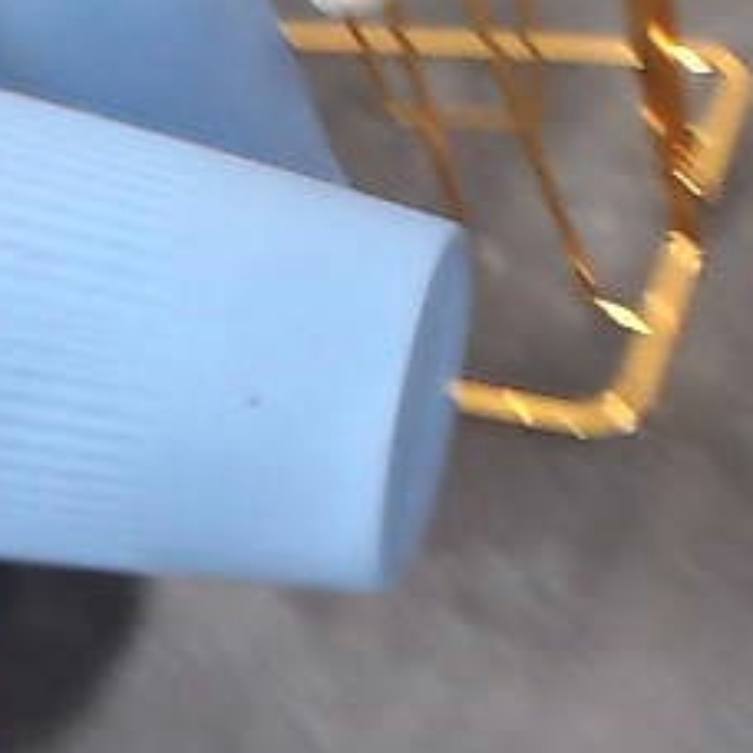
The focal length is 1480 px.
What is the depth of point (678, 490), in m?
0.346
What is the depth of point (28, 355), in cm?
21.0
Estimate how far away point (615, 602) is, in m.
0.335
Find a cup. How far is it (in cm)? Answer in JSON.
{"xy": [67, 338], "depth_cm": 21.1}
